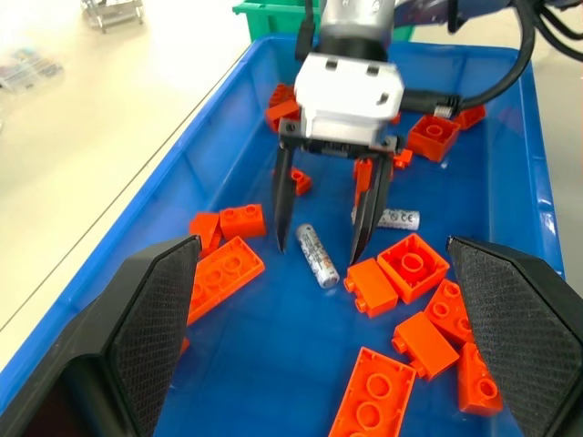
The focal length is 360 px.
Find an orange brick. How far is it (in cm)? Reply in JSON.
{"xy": [243, 222], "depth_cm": 24.8}
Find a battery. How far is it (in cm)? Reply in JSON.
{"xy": [322, 268], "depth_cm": 22.6}
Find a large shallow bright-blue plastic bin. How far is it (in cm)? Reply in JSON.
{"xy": [266, 366], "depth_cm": 20.6}
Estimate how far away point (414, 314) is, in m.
0.21
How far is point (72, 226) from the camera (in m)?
0.29
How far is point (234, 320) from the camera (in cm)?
22.3
